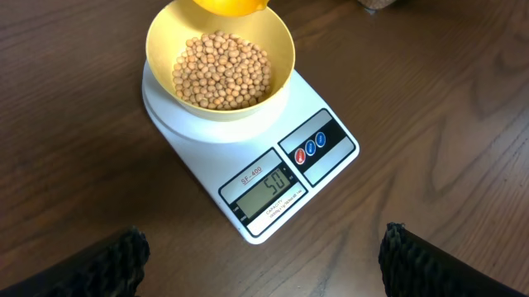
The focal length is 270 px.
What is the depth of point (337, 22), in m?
0.361
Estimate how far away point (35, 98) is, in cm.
26.6
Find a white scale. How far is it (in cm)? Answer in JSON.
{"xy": [263, 159], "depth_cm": 25.7}
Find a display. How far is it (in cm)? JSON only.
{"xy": [274, 184], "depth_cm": 25.4}
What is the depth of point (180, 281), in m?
0.231
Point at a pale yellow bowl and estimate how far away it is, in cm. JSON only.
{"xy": [183, 21], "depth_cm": 23.8}
